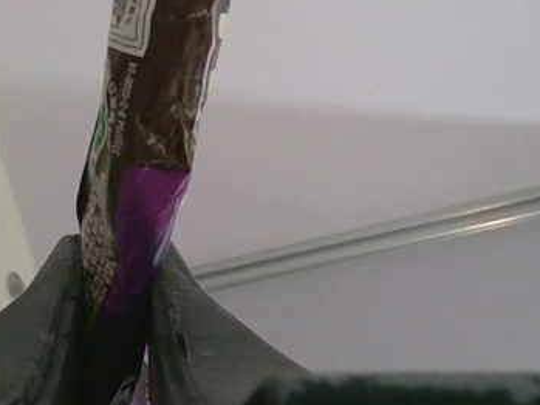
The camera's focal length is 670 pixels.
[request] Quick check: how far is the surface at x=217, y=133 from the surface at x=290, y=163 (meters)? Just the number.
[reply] 0.109
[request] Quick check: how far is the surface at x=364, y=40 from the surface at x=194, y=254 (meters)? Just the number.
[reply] 0.429
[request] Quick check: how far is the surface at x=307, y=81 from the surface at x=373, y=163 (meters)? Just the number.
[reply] 0.201
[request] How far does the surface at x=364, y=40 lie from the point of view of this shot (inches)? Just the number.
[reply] 18.2
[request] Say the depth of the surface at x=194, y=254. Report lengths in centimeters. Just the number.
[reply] 82.3
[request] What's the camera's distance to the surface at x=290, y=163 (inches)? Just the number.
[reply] 24.5
